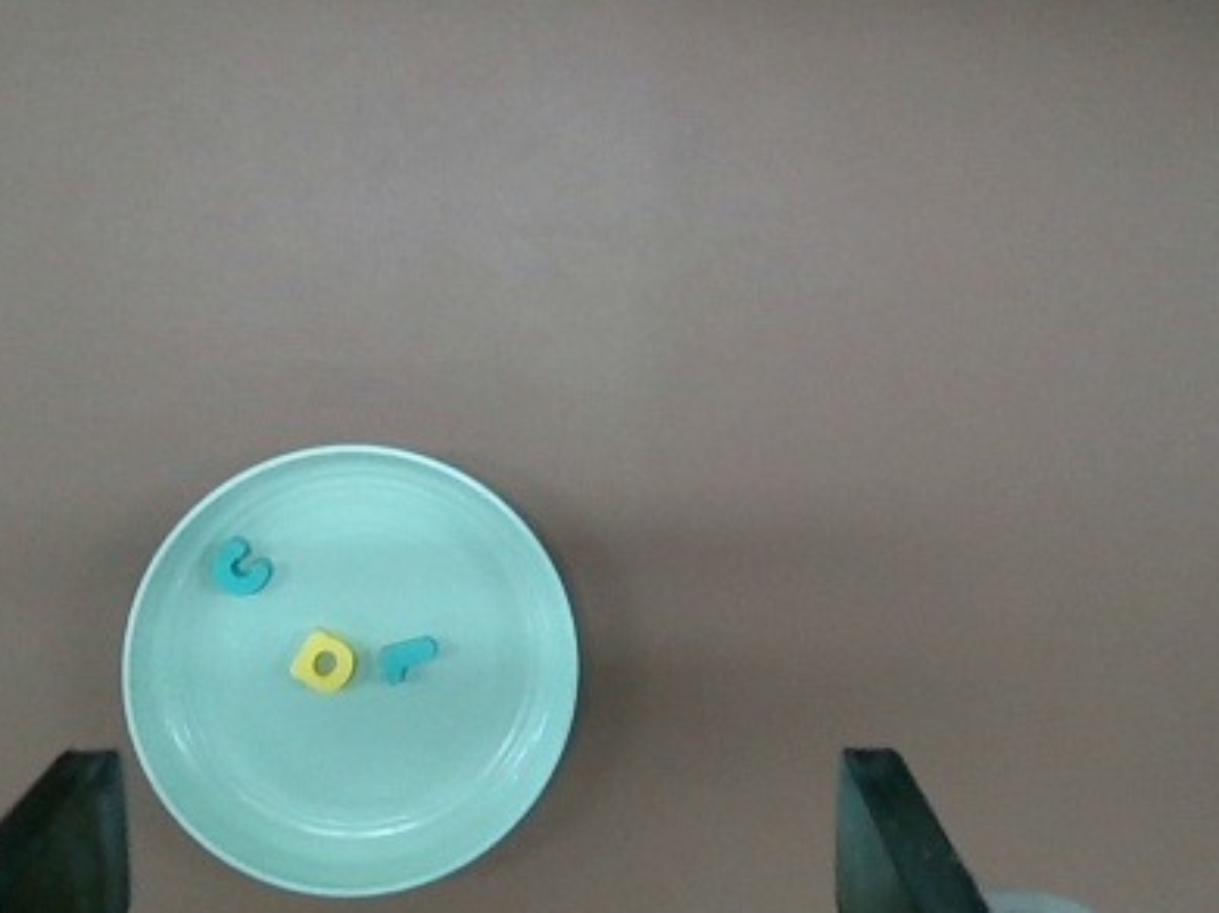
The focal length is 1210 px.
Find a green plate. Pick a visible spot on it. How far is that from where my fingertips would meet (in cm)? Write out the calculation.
Where the fingertips would meet: pixel (485, 775), depth ~ 16.4 cm
Green plate: pixel (375, 786), depth ~ 54.7 cm
Ahead = object depth - fingertip depth = 54.7 - 16.4 = 38.3 cm
Right of the fingertips ~ -7.4 cm
Down from the fingertips ~ 15.0 cm
Total distance = sqrt(ahead**2 + right**2 + down**2) = sqrt(38.3**2 + (-7.4)**2 + 15.0**2) = 41.8 cm
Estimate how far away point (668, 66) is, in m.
0.565
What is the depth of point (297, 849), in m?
0.535
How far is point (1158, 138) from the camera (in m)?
0.577
